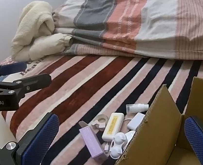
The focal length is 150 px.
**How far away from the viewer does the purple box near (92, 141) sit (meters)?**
0.308

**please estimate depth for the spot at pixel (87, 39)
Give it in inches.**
27.4

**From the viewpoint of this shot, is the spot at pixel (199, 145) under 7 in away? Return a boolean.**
True

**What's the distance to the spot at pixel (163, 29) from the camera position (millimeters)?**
491

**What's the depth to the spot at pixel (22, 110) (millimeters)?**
497

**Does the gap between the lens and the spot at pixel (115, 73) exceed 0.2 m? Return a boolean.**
True

